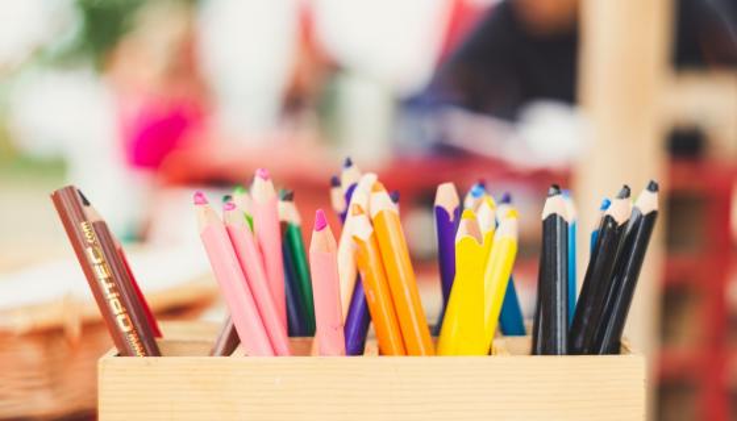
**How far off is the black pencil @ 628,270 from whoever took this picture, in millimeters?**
515

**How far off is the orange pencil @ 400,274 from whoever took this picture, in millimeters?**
512

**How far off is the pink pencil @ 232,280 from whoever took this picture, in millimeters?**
506

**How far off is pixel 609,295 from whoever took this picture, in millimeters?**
519

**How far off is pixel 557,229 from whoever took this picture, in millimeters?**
515

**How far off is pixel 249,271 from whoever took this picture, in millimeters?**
515

